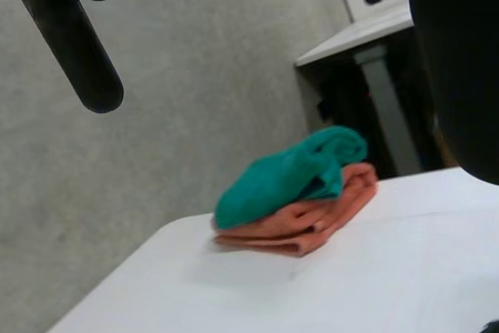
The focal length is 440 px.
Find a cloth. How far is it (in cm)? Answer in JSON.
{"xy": [301, 228], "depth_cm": 56.2}
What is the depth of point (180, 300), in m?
0.584
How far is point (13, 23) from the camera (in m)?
0.742
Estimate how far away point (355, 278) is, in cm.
47.7
